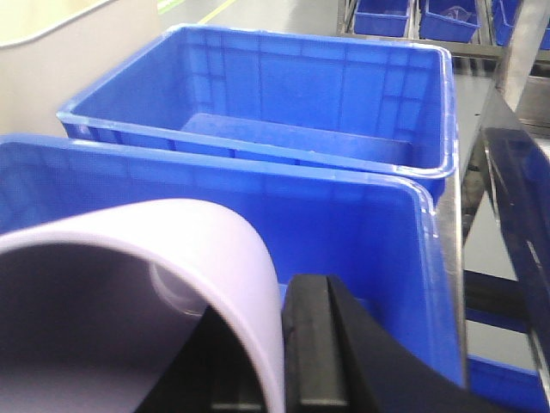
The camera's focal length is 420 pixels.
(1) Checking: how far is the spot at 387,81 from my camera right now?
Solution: Looks like 65.4cm.
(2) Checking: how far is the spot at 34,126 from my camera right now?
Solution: 52.7cm.
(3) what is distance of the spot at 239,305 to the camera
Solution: Maybe 8.2cm.
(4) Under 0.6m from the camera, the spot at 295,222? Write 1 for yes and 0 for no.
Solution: 1
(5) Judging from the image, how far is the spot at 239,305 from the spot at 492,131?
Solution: approx 62.7cm
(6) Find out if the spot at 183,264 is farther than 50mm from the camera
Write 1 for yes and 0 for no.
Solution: 1
